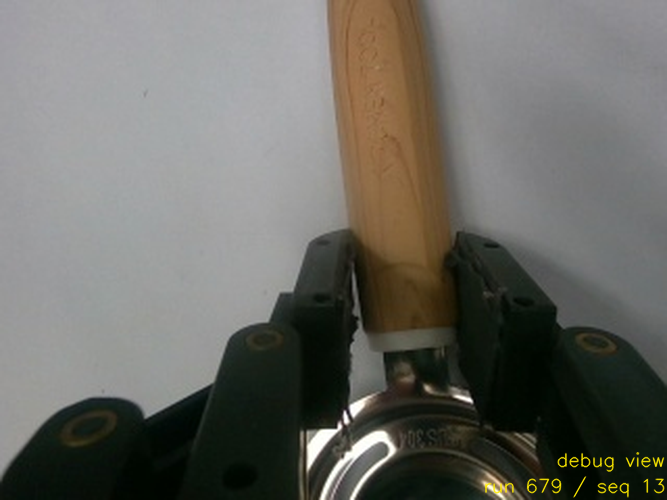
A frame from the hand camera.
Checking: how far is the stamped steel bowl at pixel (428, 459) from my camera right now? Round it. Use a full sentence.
In this image, the depth of the stamped steel bowl at pixel (428, 459) is roughly 0.08 m.
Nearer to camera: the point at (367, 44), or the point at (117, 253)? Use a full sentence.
Looking at the point at (367, 44) and the point at (117, 253), what sits nearer the lens is the point at (367, 44).
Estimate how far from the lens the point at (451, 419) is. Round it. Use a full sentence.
From the viewpoint of this photo, the point at (451, 419) is 0.08 m away.
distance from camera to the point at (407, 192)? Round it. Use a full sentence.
The depth at the point at (407, 192) is 0.09 m.
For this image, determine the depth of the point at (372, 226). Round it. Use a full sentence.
Looking through the camera, the point at (372, 226) is about 0.09 m away.
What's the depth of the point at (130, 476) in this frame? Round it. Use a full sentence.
The distance from the camera to the point at (130, 476) comes out to 0.05 m.
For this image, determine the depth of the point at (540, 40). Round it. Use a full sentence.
The distance from the camera to the point at (540, 40) is 0.11 m.
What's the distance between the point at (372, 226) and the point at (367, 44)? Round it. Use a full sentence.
The direct distance between the point at (372, 226) and the point at (367, 44) works out to 0.05 m.
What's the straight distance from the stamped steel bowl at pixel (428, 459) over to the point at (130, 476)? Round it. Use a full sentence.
In the real scene, the stamped steel bowl at pixel (428, 459) and the point at (130, 476) are separated by 0.05 m, point to point.
